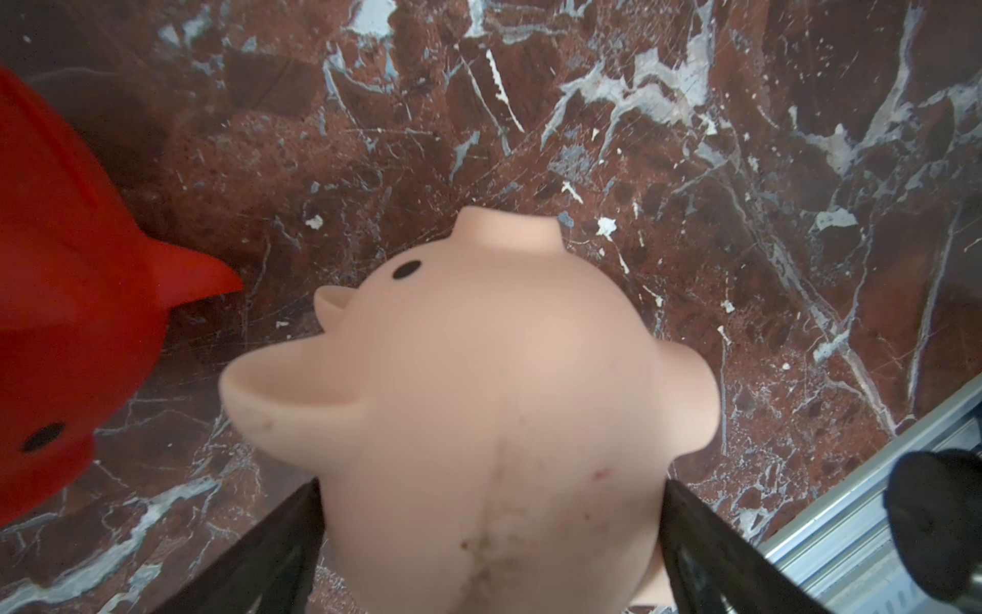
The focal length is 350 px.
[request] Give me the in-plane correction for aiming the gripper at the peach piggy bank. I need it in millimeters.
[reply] left 0 mm and up 42 mm
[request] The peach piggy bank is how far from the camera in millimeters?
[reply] 64 mm
